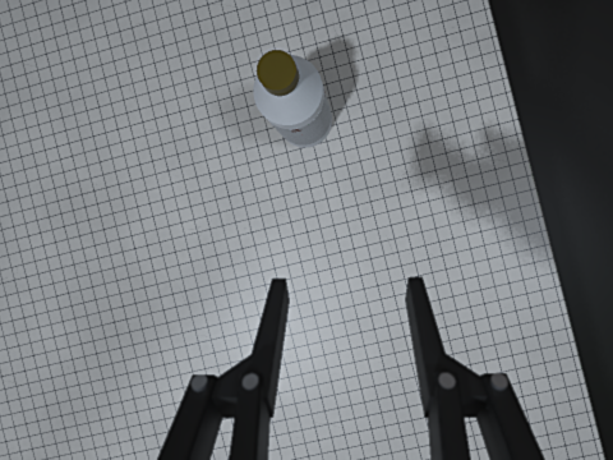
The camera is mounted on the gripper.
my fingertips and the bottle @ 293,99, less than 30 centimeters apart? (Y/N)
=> Y
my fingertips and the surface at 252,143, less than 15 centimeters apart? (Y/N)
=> N
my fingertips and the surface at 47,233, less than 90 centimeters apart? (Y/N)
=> Y
